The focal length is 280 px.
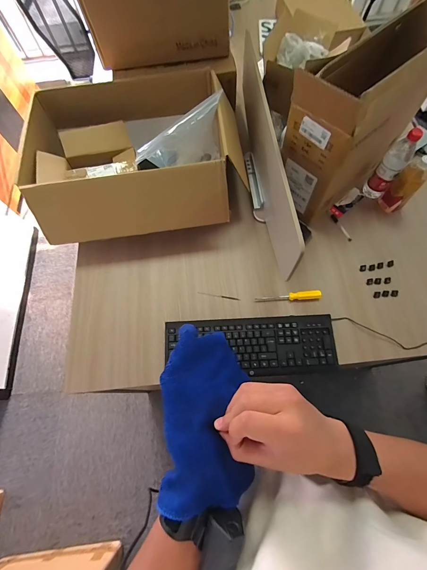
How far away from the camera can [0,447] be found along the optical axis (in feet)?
4.26

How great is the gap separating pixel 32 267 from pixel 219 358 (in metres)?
1.69

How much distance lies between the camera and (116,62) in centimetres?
84.1

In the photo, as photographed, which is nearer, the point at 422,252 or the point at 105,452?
the point at 422,252

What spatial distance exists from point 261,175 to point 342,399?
47.54 inches

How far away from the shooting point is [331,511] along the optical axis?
0.30 meters

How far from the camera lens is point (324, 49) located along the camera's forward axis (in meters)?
0.84

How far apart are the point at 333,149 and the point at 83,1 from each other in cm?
75.3

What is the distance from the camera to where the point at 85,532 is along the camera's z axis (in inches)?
46.71

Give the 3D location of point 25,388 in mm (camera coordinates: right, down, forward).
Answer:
(-976, 535, 1429)

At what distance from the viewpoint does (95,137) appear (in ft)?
2.70

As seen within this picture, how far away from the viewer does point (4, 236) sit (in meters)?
1.50

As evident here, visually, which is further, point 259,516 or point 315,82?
point 315,82

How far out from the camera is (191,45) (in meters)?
0.82

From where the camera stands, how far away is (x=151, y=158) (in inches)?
26.87

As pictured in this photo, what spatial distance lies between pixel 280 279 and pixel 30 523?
150.7 cm

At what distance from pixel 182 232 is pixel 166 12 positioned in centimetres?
59.7

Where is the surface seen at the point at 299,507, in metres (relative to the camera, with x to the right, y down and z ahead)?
(0.094, 0.245, 0.303)

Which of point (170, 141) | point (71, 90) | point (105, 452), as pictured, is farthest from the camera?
point (105, 452)

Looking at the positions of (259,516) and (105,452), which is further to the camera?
(105,452)

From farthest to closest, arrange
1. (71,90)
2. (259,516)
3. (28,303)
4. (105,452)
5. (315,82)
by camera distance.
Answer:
(28,303)
(105,452)
(71,90)
(315,82)
(259,516)

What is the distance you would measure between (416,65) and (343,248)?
1.458ft

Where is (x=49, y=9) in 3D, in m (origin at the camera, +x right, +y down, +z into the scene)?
(-1.125, -1.889, 1.888)
